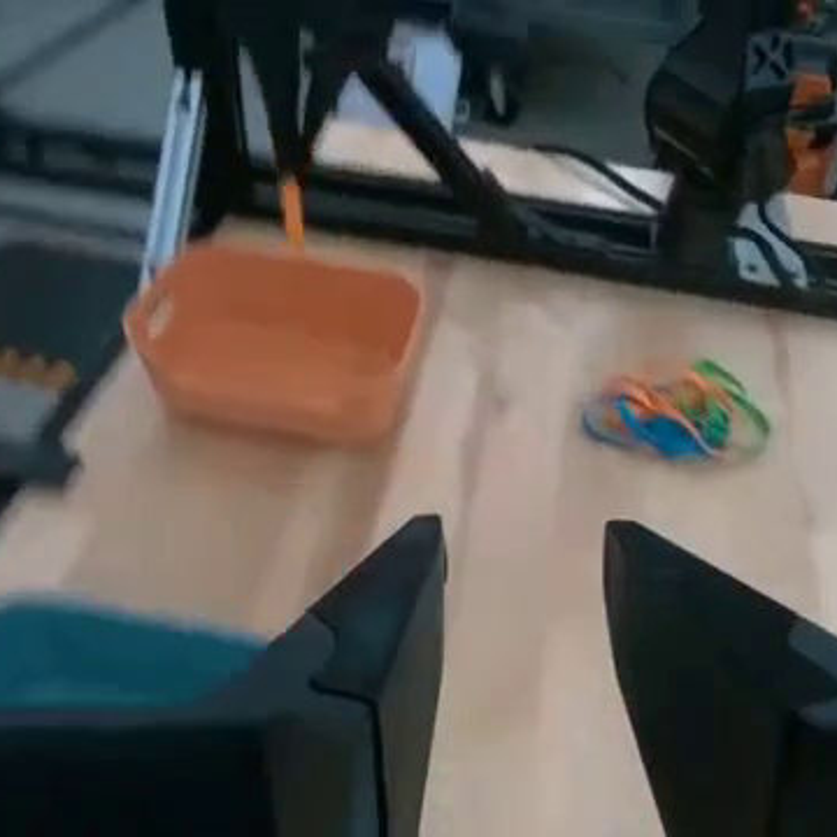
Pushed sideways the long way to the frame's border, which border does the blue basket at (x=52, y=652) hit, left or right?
right

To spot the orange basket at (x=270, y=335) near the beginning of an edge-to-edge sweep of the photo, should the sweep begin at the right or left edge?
left

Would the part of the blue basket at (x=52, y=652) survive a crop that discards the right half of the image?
yes

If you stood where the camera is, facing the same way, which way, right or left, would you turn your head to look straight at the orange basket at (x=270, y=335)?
left

